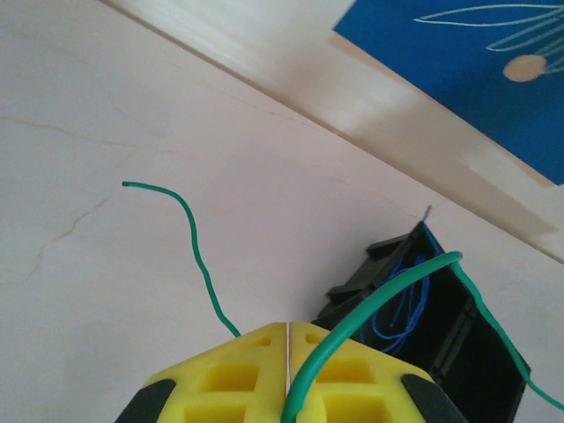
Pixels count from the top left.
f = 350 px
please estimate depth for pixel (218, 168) about 0.404 m
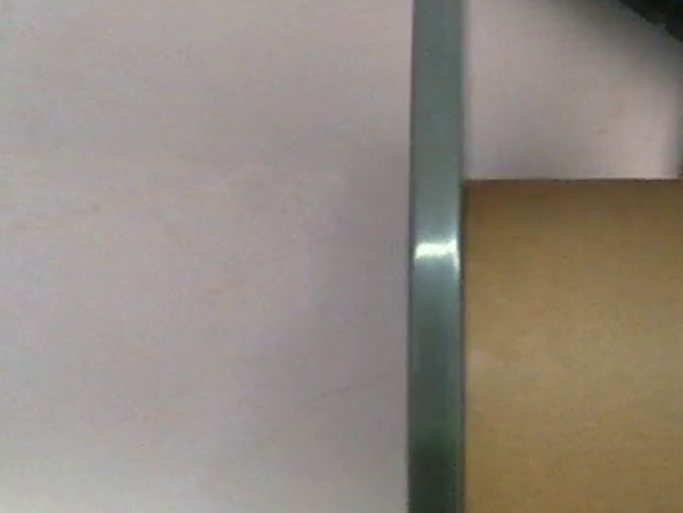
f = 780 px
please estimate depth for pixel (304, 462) about 0.236 m
